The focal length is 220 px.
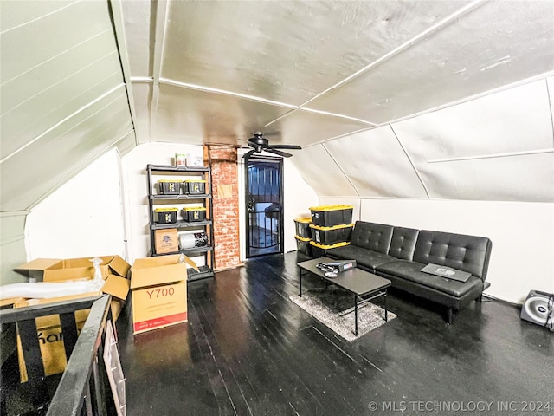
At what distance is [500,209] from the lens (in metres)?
2.72

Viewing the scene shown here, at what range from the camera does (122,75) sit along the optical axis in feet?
4.74

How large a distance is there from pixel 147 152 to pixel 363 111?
3276mm

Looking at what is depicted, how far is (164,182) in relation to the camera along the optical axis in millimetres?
3328

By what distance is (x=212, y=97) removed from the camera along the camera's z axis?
79.1 inches

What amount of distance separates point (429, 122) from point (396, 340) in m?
2.29

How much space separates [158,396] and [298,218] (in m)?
3.89

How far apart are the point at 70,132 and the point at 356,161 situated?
3.49m

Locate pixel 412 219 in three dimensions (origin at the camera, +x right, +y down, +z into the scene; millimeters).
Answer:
(2171, 187, 3602)

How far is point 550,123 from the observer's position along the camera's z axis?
6.18 ft

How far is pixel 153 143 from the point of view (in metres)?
3.68

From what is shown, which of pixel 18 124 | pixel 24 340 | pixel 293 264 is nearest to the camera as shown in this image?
pixel 18 124

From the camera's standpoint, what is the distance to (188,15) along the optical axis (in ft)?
3.48

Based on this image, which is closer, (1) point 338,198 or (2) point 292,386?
(2) point 292,386

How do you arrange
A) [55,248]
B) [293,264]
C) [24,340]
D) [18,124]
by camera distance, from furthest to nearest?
1. [293,264]
2. [55,248]
3. [24,340]
4. [18,124]

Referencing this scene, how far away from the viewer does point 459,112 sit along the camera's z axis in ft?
7.28

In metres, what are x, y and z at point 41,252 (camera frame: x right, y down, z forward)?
(-2.40, 0.46, 2.30)

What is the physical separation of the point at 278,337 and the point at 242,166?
313cm

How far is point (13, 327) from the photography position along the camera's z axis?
1.89 metres

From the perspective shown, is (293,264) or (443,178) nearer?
(443,178)

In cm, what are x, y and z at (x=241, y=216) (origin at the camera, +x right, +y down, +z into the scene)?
(-71, 17, 453)

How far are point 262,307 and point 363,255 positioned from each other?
1786 millimetres
